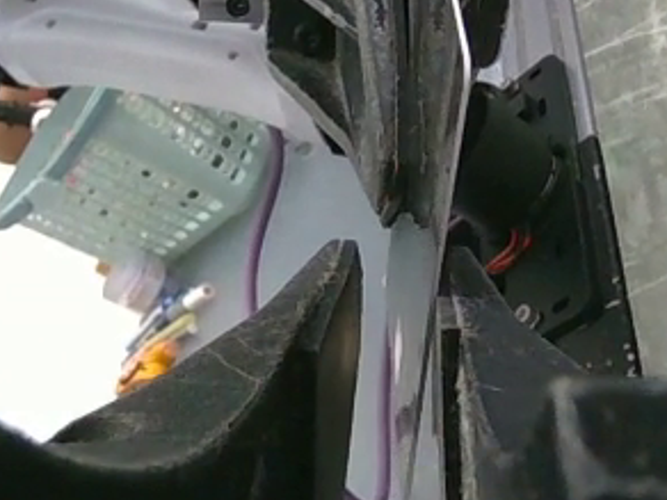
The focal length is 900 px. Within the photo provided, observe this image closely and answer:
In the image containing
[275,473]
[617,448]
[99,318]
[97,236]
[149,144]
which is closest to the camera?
[617,448]

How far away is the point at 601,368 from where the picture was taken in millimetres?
397

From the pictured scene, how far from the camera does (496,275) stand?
477 mm

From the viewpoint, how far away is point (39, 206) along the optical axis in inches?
34.77

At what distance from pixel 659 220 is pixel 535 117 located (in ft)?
0.425

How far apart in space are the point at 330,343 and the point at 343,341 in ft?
0.067

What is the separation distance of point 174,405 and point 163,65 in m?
0.371

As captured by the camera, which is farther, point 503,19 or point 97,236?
point 97,236

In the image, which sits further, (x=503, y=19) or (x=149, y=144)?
(x=149, y=144)

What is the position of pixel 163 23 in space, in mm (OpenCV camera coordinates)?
(-81, -108, 429)

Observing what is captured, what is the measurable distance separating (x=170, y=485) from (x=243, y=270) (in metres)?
0.752

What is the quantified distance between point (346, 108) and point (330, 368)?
3.53 inches

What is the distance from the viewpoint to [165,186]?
0.843 metres

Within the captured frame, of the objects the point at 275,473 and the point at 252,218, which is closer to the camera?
the point at 275,473

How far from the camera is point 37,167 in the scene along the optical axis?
2.898 feet

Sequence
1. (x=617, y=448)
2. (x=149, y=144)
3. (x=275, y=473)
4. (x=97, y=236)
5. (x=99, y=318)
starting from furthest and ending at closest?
(x=99, y=318)
(x=97, y=236)
(x=149, y=144)
(x=275, y=473)
(x=617, y=448)

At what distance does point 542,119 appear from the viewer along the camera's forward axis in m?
0.512

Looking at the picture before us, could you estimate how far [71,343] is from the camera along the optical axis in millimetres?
1005

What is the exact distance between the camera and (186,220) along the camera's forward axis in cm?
88.8

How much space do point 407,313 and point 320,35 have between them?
0.273 ft

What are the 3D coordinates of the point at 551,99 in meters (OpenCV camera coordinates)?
(0.129, -0.089, 0.517)

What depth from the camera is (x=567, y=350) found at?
0.421m

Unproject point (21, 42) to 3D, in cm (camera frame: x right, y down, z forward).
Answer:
(-15.7, -10.6, 46.3)
